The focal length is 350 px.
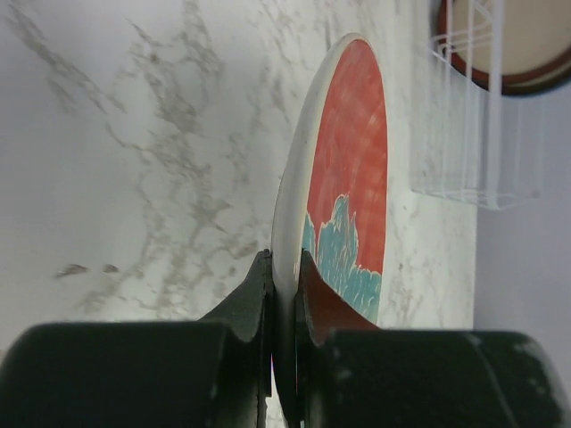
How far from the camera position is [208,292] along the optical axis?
0.262m

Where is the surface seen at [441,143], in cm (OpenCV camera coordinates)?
(25.0, -12.0, 57.7)

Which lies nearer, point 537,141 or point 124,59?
point 124,59

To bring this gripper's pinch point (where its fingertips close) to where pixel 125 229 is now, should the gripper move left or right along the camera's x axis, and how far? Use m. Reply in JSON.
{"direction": "left", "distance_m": 0.101}

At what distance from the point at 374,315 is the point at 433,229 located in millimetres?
337

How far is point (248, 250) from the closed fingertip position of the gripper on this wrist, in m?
0.143

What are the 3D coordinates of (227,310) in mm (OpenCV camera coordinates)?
(-15, 23, 85)

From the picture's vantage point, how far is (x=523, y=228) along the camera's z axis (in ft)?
2.444

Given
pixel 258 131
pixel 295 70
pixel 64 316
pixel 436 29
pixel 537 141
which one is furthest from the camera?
pixel 537 141

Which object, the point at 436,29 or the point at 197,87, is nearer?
the point at 197,87

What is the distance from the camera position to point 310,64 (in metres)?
0.331

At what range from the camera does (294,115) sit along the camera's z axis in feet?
1.051

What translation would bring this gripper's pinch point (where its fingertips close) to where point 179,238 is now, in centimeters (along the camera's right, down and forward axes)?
(-7.5, -0.2, 9.4)

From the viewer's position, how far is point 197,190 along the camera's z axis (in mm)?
251

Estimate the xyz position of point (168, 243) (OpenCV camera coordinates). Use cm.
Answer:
(-8.3, 1.9, 23.7)

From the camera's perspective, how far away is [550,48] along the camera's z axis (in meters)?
0.455

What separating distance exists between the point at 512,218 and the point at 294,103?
66.0cm

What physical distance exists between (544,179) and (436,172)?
0.317 m

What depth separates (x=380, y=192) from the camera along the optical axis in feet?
0.913

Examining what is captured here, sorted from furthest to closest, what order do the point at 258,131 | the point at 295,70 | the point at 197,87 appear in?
the point at 295,70 → the point at 258,131 → the point at 197,87

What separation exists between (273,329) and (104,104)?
0.191 m

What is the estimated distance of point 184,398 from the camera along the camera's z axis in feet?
0.099

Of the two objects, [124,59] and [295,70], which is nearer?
[124,59]

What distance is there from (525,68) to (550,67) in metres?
0.029

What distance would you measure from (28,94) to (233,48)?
0.472 feet

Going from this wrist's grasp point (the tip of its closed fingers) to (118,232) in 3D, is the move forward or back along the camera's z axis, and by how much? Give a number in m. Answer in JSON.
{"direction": "forward", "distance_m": 0.063}

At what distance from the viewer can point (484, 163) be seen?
760 mm
